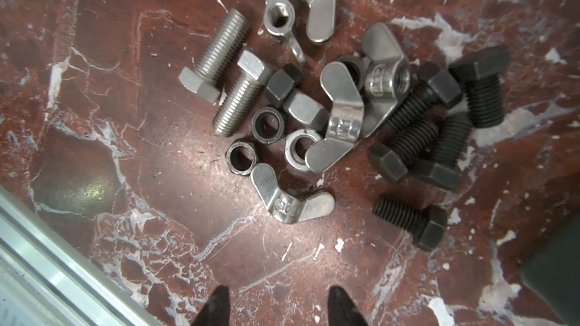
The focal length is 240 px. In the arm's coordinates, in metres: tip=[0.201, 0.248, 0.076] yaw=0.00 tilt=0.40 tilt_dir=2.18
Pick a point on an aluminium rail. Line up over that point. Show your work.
Aluminium rail: at (54, 240)
Going straight down, the gripper lands at: (302, 225)
Error right in the image: about -0.224 m
Error up in the image: about -0.036 m
Image right, in the arm's axes = (cos(yaw), sin(yaw)) = (cos(0.00), sin(0.00)) = (1.000, 0.000)
Image up, in the arm's axes = (-sin(yaw), cos(yaw)) = (0.000, 1.000)
Move = error right * image right + error up * image up = -0.224 * (1.000, 0.000) + (-0.036) * (0.000, 1.000) = (-0.224, -0.036) m
Target = tip + move = (0.201, 0.248) + (-0.224, -0.036) = (-0.023, 0.212) m
Length of the move = sqrt((-0.224)^2 + (-0.036)^2) = 0.227 m
Lined up before the move (within 0.02 m)? 0.227 >= 0.02, so no
